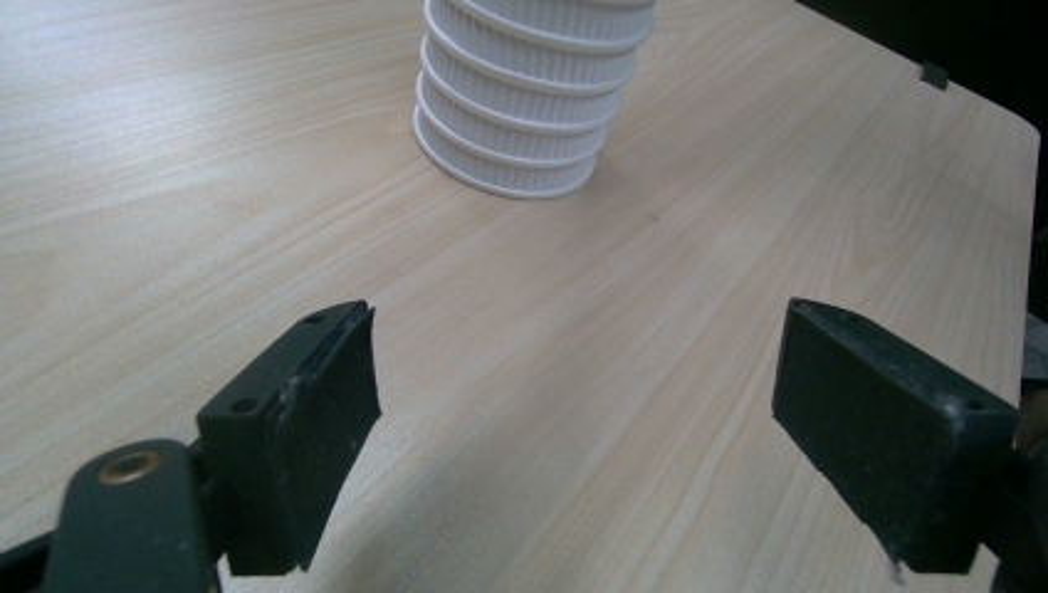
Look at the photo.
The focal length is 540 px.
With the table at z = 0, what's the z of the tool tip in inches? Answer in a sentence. The drop is 1.8 inches.
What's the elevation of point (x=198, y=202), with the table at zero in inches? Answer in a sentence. It's 0.0 inches up.
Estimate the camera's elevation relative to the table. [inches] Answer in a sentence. It's 5.2 inches up.
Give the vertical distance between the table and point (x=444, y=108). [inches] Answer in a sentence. Its height is 0.9 inches.
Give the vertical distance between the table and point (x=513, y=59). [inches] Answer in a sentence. Its height is 2.1 inches.
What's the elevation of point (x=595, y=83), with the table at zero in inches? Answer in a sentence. It's 1.9 inches up.
